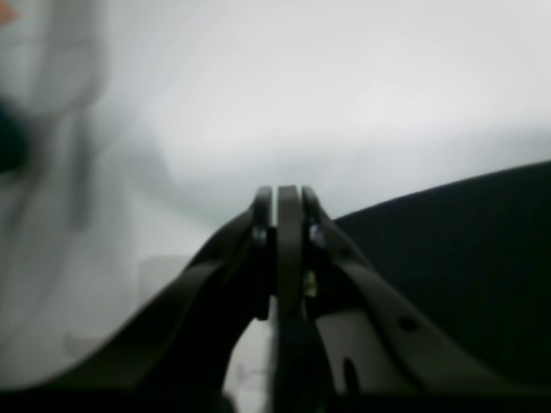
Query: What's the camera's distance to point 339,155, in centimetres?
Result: 20.4 centimetres.
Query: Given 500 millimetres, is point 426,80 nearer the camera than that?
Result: Yes.
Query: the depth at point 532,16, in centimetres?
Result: 18.1 centimetres.
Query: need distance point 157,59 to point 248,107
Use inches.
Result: 2.8 inches.
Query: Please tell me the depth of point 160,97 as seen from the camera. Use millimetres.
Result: 215 millimetres.
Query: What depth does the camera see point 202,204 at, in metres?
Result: 0.216 metres.
